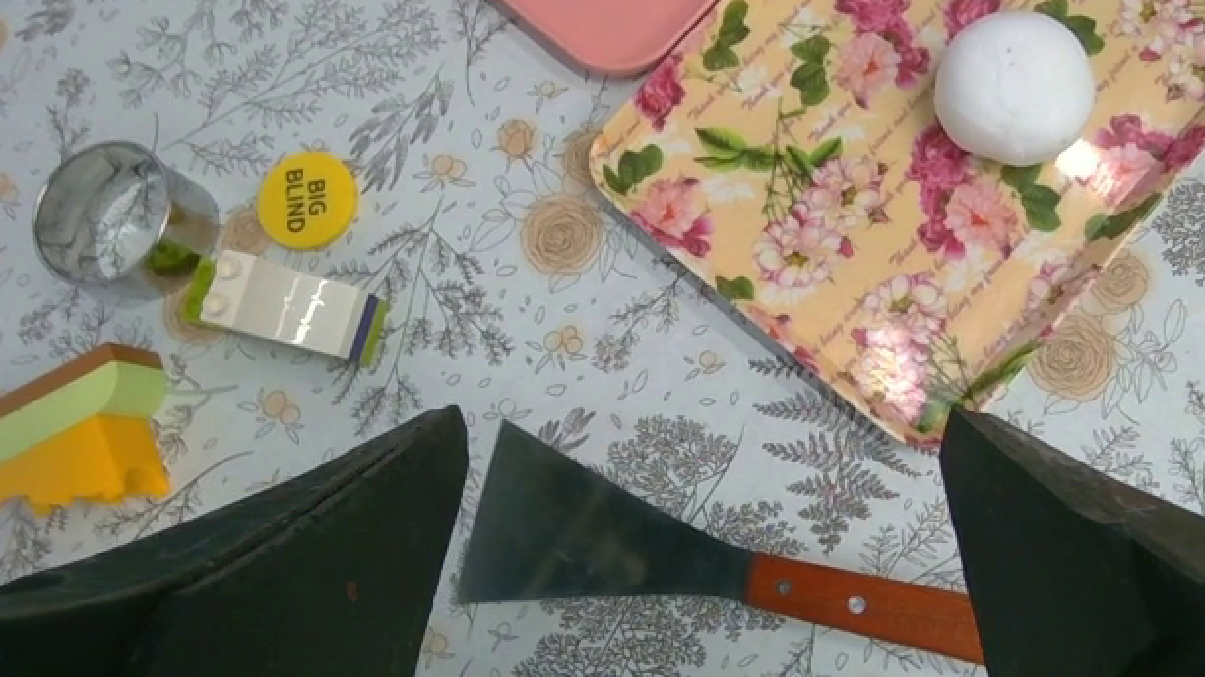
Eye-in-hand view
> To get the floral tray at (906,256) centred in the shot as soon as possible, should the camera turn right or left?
right
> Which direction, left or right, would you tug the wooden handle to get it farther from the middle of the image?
right
